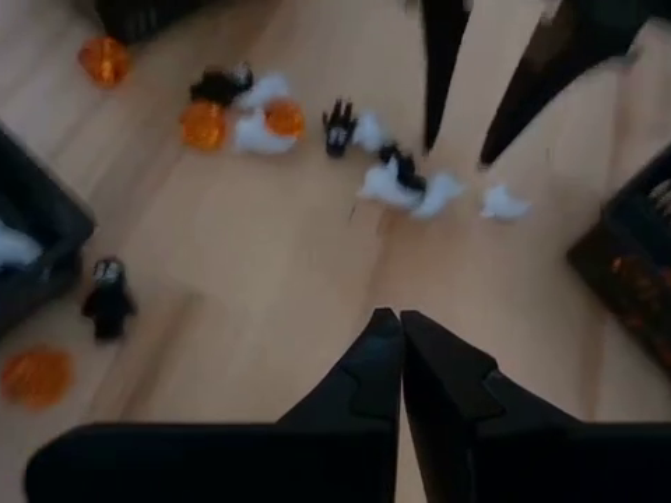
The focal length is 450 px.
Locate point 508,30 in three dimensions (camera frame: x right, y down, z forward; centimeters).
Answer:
(13.0, -16.6, 33.1)

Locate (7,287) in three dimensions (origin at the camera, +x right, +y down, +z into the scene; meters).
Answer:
(-0.109, 0.012, 0.157)

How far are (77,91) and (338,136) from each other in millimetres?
136

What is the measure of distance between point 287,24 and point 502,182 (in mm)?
168

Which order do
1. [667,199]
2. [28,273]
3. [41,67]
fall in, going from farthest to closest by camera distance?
[667,199]
[41,67]
[28,273]

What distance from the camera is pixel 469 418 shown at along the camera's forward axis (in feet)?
0.195

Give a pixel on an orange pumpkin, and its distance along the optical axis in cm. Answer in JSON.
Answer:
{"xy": [41, 377], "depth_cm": 18.3}

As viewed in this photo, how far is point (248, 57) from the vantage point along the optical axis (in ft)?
0.890

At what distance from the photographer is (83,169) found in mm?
225

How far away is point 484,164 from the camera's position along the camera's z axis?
22.3 centimetres

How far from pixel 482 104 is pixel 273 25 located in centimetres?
14.4

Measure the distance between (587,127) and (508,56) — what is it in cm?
7.7

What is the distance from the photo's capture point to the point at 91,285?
206mm

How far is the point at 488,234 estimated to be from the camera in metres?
0.258

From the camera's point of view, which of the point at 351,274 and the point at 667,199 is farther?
the point at 667,199

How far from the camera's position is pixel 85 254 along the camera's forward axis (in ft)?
0.691

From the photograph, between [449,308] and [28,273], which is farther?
[449,308]

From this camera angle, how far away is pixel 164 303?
209 mm
